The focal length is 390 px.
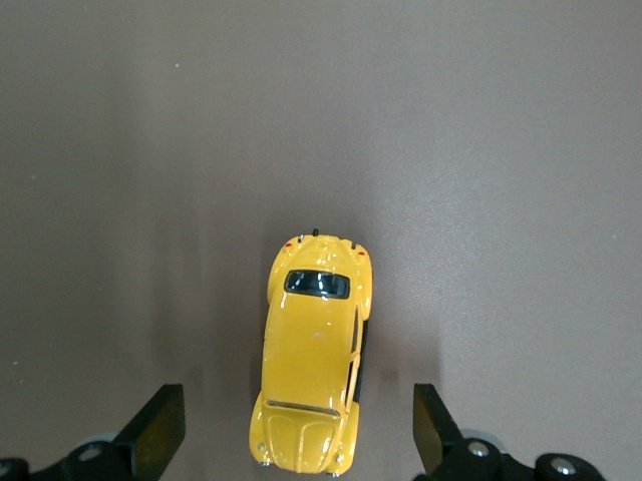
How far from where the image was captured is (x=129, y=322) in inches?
7.56

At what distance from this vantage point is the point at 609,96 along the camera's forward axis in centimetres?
17.8

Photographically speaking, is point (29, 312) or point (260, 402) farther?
point (29, 312)

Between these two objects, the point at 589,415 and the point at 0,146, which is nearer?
the point at 589,415

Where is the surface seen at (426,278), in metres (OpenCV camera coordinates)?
(0.048, 0.016, 0.183)

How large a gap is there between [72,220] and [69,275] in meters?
0.027

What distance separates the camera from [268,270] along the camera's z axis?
188 millimetres

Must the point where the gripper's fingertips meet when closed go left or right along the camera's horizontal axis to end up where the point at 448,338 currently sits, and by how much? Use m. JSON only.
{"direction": "right", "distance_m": 0.069}

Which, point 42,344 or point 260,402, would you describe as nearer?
point 260,402

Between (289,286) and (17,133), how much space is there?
16.5 cm

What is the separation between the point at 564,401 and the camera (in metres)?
0.177

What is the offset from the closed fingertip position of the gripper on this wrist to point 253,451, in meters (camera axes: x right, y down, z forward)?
(-0.021, 0.028, 0.004)

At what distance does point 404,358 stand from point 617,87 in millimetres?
159

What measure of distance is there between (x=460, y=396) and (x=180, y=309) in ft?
0.462

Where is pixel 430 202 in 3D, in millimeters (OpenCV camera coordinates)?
(50, -20, 183)

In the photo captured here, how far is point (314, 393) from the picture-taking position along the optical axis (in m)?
0.152

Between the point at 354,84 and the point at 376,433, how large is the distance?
0.548 feet

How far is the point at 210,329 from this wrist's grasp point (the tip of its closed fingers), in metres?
0.056

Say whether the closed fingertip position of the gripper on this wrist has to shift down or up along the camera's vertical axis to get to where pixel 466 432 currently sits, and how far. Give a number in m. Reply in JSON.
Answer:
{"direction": "down", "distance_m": 0.026}

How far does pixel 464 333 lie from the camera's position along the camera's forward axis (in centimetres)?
18.1

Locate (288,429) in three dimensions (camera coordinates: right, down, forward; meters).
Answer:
(-0.015, 0.076, 0.160)

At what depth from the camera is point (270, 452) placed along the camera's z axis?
0.165 metres

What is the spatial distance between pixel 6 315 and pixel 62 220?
0.185 feet

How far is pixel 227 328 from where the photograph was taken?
0.620 ft

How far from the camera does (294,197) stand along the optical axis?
18.7cm
